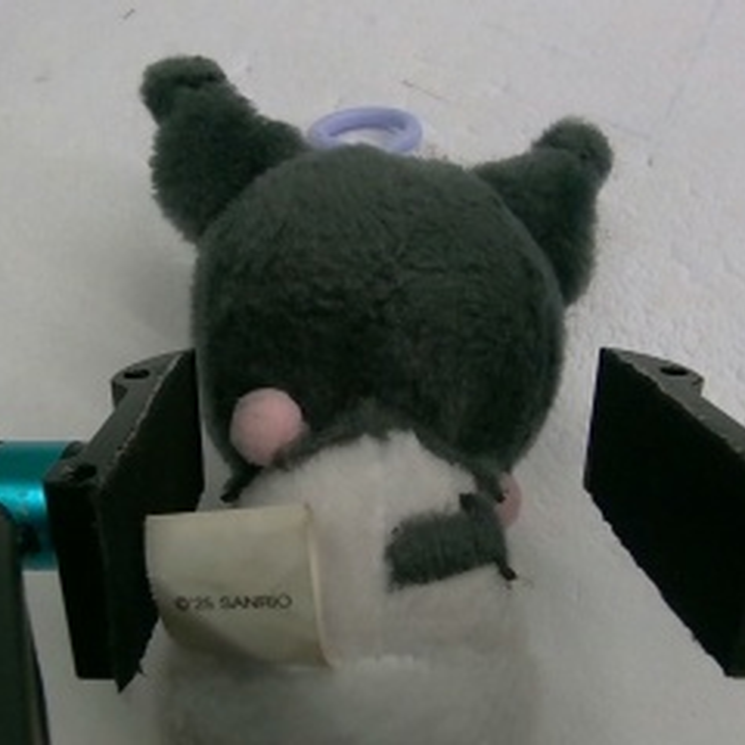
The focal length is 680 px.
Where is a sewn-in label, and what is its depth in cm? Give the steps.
Location: (231, 557)
Edges: (227, 510), (240, 655)
Size in the image = sqrt((240 - 227)**2 + (655 - 510)**2) = 146 px
Physical size ~ 1.3 cm
Distance = focal length * physical size / size in the image = 680 * 1.3 / 146 = 6.1 cm
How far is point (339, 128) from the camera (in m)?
0.170
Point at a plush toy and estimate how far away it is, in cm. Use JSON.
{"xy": [392, 274], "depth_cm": 7.4}
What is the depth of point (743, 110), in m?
0.175
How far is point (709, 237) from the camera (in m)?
0.156
